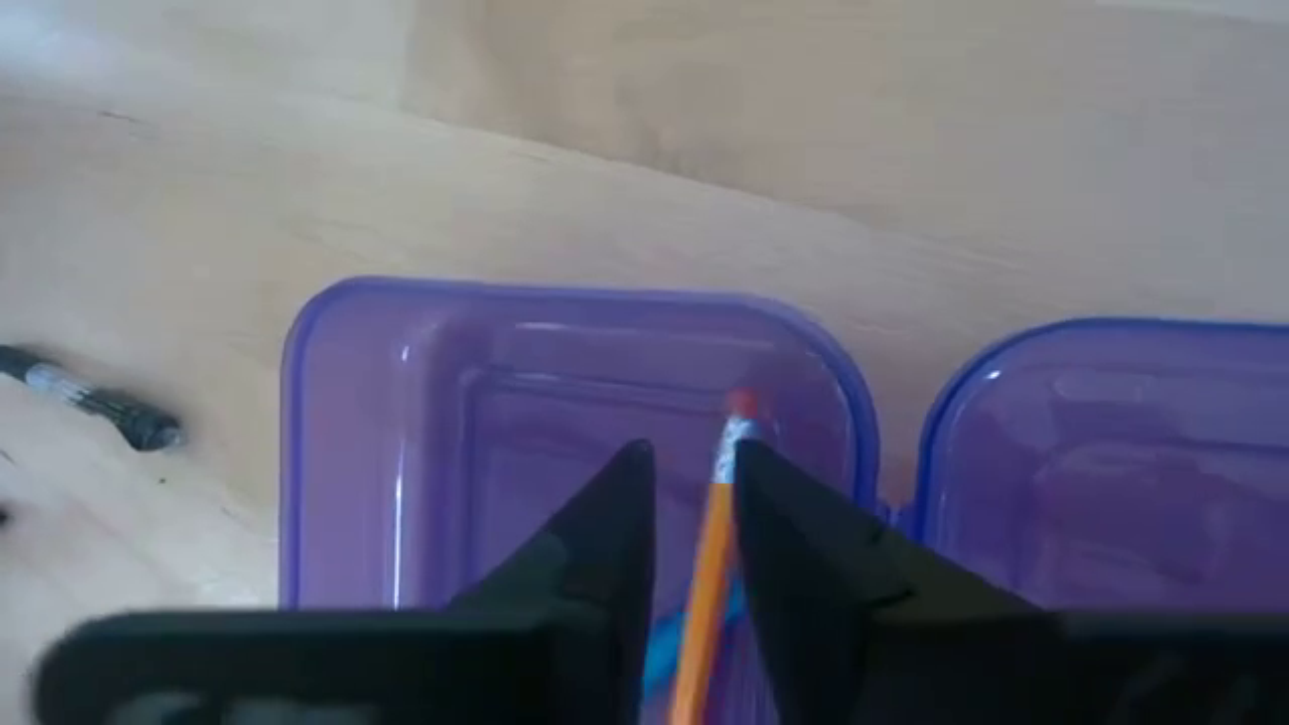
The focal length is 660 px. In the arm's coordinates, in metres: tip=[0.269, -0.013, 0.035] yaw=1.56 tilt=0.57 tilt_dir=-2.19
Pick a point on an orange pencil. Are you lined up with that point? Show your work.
Orange pencil: pixel (709, 587)
Going straight down, the gripper lands at: (788, 437)
Error right in the picture ~ -0.006 m
Error up in the picture ~ -0.024 m
Picture right, in the arm's axes = (cos(yaw), sin(yaw)) = (cos(1.56), sin(1.56)) = (0.011, 1.000)
Picture up, in the arm's axes = (-sin(yaw), cos(yaw)) = (-1.000, 0.011)
Move = error right * picture right + error up * picture up = -0.006 * (0.011, 1.000) + (-0.024) * (-1.000, 0.011) = (0.024, -0.006) m
Goal = tip + move = (0.269, -0.013) + (0.024, -0.006) = (0.293, -0.019) m
Distance to move = sqrt(0.024**2 + (-0.006)**2) = 0.025 m
Lined up (within 0.02 m)? 0.025 >= 0.02, so no
